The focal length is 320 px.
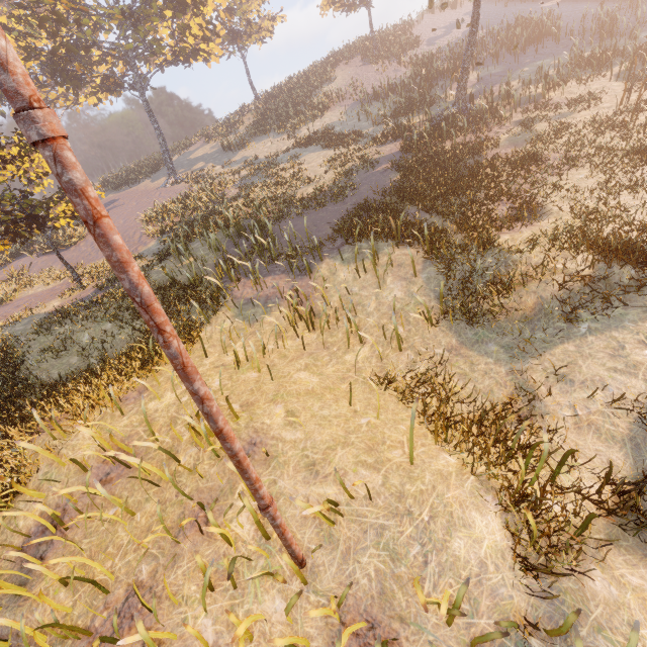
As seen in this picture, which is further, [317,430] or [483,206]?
[483,206]

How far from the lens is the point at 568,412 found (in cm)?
590

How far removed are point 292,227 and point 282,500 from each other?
1018cm

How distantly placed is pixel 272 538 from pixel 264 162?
2552 cm

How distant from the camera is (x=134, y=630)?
4164 millimetres

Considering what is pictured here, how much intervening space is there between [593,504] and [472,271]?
19.2 ft

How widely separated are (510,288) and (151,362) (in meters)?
9.62

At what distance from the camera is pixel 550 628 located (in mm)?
3600

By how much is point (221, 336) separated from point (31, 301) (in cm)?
1352

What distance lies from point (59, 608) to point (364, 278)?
9.50 m

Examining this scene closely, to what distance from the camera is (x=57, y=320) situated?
12.6m

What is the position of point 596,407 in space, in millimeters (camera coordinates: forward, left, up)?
(5730, -4844, -1495)

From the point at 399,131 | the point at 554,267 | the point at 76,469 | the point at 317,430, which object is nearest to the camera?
the point at 317,430

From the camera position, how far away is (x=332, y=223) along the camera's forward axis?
13.3 metres

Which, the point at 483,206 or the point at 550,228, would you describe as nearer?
the point at 550,228

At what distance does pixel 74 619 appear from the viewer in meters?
4.60

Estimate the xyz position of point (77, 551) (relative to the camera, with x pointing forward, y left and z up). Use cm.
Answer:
(552, 420, -389)

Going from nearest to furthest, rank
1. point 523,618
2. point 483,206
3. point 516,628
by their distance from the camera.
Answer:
point 516,628 → point 523,618 → point 483,206

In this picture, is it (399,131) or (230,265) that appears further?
(399,131)

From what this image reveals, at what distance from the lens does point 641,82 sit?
14.5 m

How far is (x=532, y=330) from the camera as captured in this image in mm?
7273

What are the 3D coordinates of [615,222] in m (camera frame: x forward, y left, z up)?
(8.30, -7.48, 2.58)

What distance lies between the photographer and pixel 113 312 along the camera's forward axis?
12.1 m
